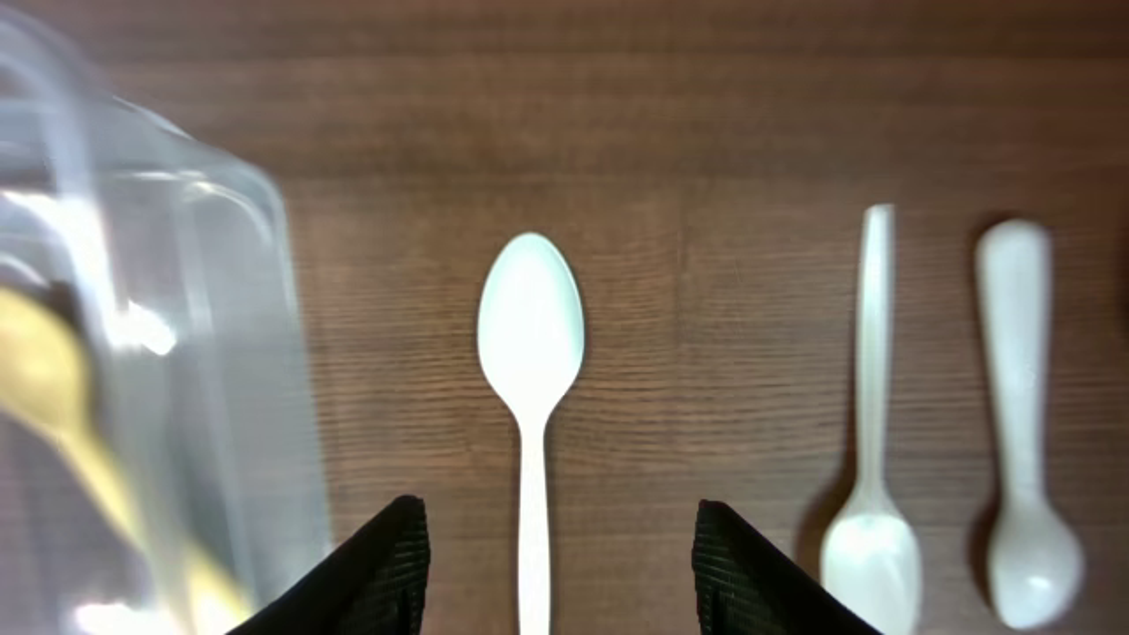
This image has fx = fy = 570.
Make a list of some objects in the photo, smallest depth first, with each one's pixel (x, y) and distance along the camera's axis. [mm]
yellow spoon: [44, 378]; 190 mm
clear plastic container: [166, 253]; 196 mm
white plastic spoon: [530, 316]; 200 mm
white plastic spoon: [870, 561]; 213 mm
white plastic spoon: [1036, 563]; 218 mm

